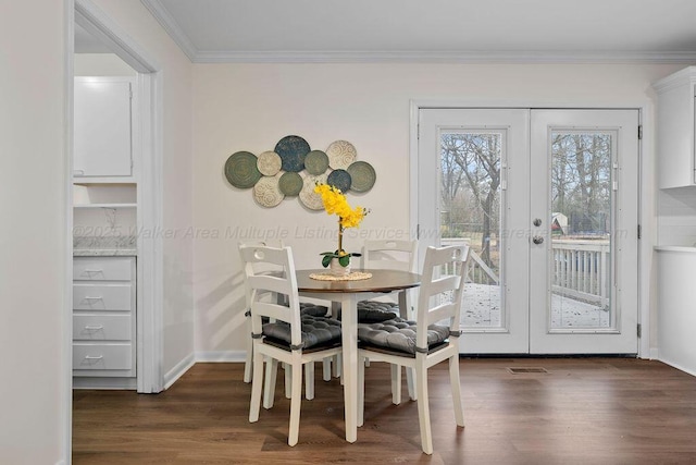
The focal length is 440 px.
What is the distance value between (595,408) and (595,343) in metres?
1.13

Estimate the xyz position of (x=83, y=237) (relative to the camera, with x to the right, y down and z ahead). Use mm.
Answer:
(-1963, 40, 3285)

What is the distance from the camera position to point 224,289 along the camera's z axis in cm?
351

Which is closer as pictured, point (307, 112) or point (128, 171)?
point (128, 171)

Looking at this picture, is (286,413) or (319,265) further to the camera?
(319,265)

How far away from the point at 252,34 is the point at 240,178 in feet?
3.43

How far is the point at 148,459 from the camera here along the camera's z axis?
6.61 feet

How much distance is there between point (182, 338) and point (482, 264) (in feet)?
7.76

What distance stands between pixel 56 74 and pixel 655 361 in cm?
426

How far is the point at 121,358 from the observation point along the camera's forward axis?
2.81 m

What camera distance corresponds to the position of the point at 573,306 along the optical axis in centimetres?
353

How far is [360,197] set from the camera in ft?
11.5

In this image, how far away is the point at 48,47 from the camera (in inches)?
68.6

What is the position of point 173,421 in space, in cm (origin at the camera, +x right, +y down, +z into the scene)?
(-94, 102, 239)

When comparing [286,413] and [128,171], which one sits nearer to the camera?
[286,413]

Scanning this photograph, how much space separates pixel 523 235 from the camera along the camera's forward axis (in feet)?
11.5

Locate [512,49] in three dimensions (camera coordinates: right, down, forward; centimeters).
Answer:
(127, -140, 340)

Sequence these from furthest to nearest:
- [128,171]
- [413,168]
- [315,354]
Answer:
[413,168] → [128,171] → [315,354]

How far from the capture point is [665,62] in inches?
137

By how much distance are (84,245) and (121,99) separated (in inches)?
43.3

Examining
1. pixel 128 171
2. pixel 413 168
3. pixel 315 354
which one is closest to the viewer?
pixel 315 354

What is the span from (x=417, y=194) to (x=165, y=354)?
7.06 ft

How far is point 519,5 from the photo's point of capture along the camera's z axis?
2734 millimetres
